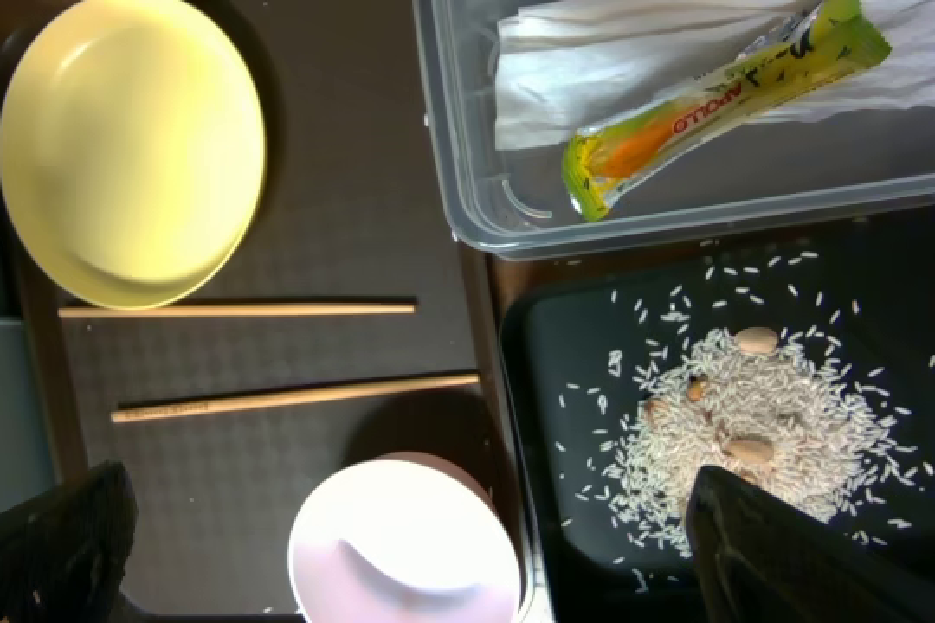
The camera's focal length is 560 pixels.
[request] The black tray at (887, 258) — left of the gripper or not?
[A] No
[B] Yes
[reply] A
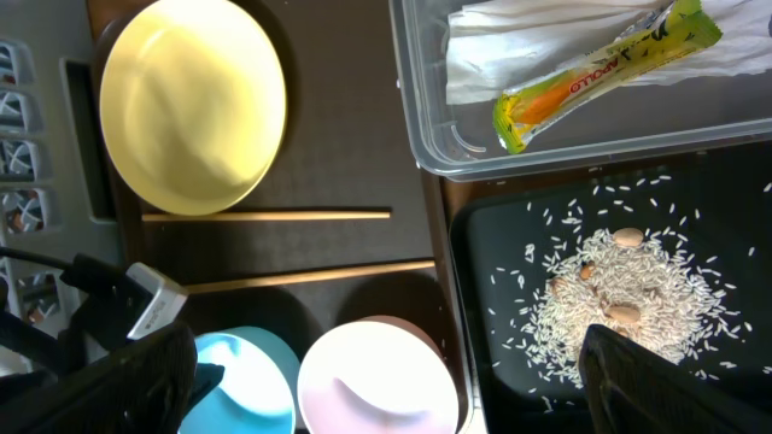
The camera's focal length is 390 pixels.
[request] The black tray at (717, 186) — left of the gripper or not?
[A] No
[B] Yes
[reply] A
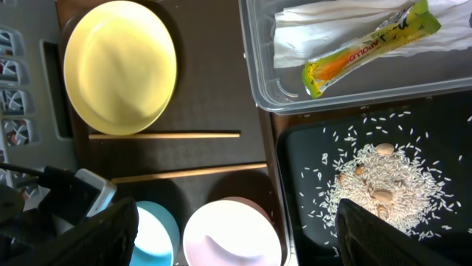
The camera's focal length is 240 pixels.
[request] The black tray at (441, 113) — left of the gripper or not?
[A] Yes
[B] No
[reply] B
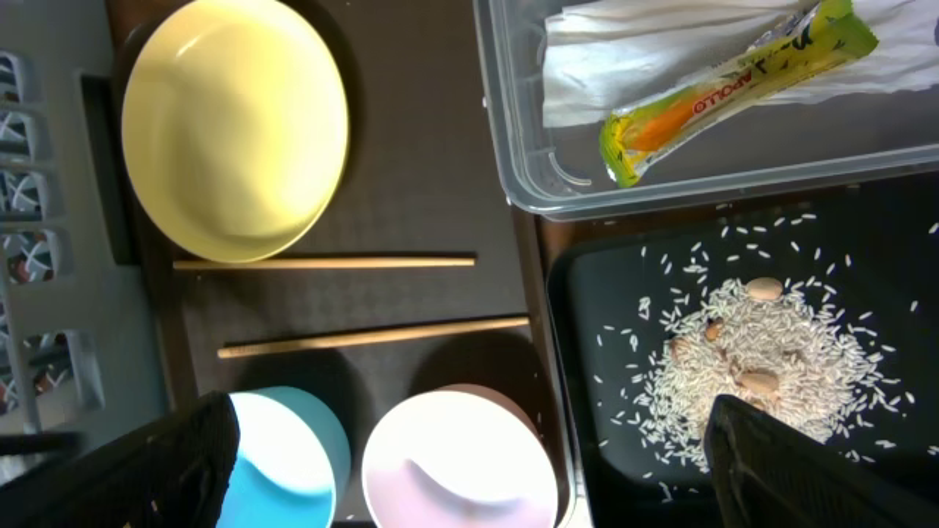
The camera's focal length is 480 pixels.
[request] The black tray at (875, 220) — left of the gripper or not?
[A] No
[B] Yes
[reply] A
